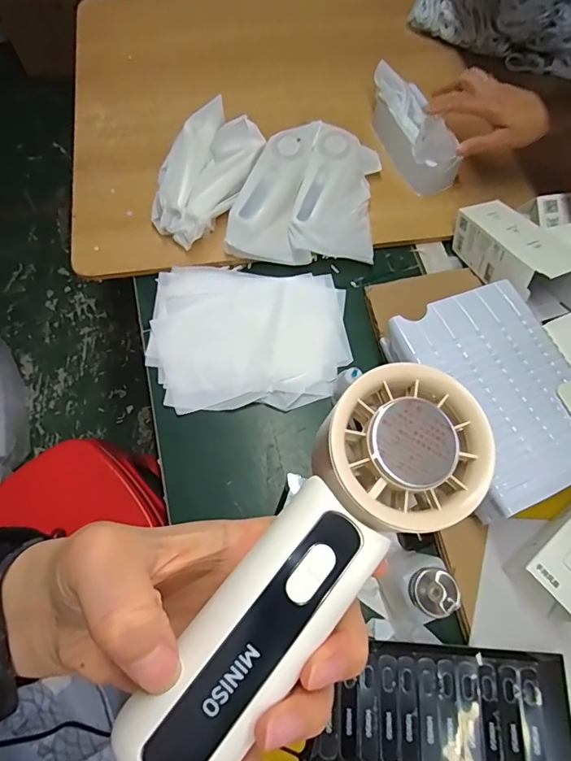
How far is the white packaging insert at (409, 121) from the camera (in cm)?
71.9
